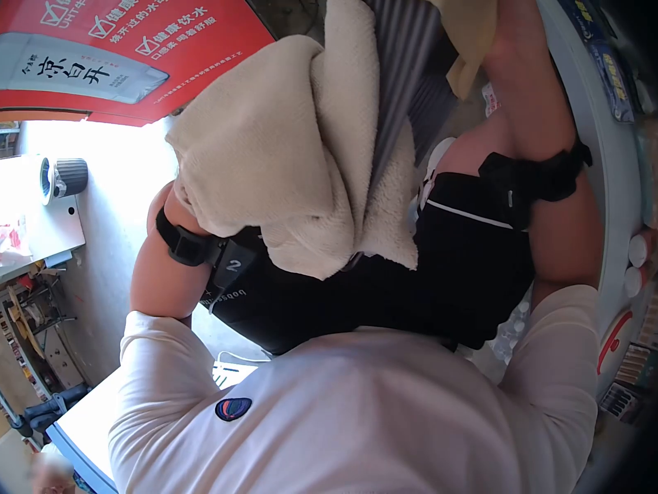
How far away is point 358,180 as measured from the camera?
117 mm

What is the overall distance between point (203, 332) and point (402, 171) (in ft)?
3.561

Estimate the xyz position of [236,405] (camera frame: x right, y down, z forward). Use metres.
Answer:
(-0.083, 0.150, 0.191)

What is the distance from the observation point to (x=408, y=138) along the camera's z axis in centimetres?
12.6

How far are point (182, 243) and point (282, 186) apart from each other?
0.158 m

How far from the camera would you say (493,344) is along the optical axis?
0.655 metres

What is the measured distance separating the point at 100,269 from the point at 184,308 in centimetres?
128.2

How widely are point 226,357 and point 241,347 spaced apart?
0.084 metres

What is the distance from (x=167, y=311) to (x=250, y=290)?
4.44 inches

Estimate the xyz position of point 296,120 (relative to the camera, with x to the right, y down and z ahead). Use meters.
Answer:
(-0.013, -0.054, 0.098)

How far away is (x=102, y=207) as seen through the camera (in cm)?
86.0

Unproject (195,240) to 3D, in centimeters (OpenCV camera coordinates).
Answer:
(-12.1, -0.6, 20.7)

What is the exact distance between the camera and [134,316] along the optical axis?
0.224 metres

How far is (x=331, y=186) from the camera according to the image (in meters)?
0.120

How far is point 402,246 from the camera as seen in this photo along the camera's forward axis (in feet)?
0.522

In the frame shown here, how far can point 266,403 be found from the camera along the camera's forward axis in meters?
0.190

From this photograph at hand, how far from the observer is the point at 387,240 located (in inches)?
6.01
